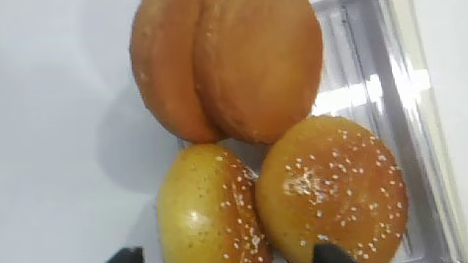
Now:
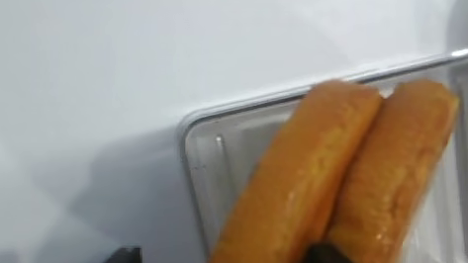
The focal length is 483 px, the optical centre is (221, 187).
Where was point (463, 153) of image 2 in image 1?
[358, 51]
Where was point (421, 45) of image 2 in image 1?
out of view
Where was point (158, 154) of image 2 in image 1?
hidden
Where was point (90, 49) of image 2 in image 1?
[133, 7]
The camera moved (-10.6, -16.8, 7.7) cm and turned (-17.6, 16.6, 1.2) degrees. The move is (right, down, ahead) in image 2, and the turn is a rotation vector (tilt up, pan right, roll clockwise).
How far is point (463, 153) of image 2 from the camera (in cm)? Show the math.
In image 1: (358, 51)
Lens distortion: small
With the camera's turn undone = (358, 51) rotated by (17.6, -16.6, -1.2) degrees = (218, -123)
Disparity in y = -123 - 153 = -276 px
Pixels from centre = -123 - 187 = -310 px
Depth = (focal length * move down - pixels from centre * move ahead) / disparity = (483 * (-16.8) - (-310) * 7.7) / (-276) = (-8114.4 - (-2387)) / (-276) = -5727.4 / (-276) = 20.8 cm
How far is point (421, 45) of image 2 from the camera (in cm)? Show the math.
In image 1: out of view, so can't triangulate
Depth by eye: about 19.6 cm
